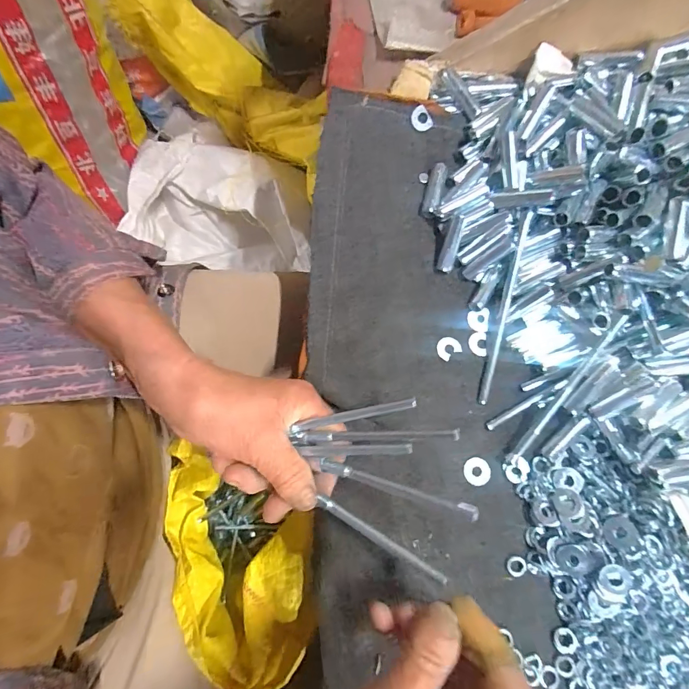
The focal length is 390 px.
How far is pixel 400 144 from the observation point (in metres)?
0.31

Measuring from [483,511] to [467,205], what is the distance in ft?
0.76

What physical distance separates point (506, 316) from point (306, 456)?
18.1 centimetres

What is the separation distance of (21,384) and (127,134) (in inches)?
26.60

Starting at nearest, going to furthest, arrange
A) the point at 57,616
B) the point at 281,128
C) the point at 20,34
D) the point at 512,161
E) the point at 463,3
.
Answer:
the point at 57,616
the point at 512,161
the point at 463,3
the point at 20,34
the point at 281,128

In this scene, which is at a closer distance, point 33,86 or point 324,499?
point 324,499

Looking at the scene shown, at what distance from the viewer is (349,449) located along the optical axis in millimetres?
243

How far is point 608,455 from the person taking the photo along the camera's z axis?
11.03 inches

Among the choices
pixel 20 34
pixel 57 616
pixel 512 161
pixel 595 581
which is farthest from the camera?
pixel 20 34

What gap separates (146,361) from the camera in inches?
9.37

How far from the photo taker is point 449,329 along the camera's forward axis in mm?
299

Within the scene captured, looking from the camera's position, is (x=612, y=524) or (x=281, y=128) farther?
(x=281, y=128)

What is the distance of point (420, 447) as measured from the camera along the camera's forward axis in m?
0.29

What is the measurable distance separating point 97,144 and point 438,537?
0.78 metres

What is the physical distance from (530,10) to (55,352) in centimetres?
38.0

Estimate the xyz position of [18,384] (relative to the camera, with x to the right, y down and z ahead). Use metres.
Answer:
(-0.160, 0.019, 0.195)

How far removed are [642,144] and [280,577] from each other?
1.490 feet

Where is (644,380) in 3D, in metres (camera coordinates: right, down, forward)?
(0.201, 0.024, 0.255)

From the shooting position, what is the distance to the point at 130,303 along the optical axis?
25.6 centimetres

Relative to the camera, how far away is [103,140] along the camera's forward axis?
66.2cm

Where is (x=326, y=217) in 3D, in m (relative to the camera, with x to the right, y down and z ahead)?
(-0.014, -0.102, 0.306)

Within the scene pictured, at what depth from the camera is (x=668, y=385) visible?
0.851 feet

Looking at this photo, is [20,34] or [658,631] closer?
[658,631]
